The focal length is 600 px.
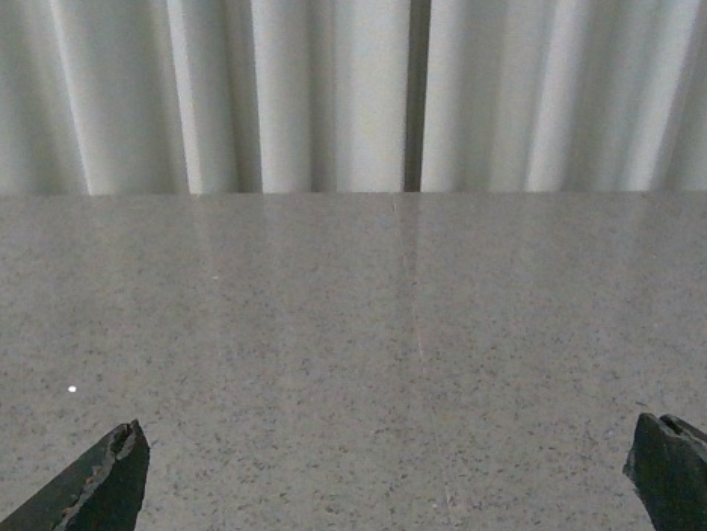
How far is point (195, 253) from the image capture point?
1.718ft

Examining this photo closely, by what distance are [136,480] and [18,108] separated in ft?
2.260

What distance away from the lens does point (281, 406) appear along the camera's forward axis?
345mm

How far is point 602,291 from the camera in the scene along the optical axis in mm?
474

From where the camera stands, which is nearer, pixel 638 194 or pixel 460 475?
pixel 460 475

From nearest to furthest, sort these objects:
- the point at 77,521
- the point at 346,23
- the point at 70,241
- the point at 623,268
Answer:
the point at 77,521 < the point at 623,268 < the point at 70,241 < the point at 346,23

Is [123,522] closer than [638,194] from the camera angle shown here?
Yes

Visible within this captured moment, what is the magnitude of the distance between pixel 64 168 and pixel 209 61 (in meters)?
0.227

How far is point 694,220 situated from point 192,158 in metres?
0.522

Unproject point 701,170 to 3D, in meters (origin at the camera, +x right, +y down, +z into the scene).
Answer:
(0.391, -0.106, 0.700)

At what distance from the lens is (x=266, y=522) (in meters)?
0.271

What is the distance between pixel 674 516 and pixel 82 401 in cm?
33.2

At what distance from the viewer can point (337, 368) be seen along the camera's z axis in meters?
0.379

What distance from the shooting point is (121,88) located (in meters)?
0.649

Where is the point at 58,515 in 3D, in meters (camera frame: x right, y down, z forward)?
(-0.037, 0.031, 0.071)

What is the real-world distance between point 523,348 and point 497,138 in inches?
13.62

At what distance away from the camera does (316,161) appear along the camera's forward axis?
699 millimetres

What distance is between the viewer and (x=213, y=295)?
0.459 meters

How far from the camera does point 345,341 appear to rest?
40.6 centimetres

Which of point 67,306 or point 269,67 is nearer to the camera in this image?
point 67,306

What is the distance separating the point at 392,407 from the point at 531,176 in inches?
16.73

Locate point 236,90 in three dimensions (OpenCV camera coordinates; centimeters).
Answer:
(-12.9, -19.2, 66.7)

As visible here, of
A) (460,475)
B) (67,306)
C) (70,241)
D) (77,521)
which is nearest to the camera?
(77,521)
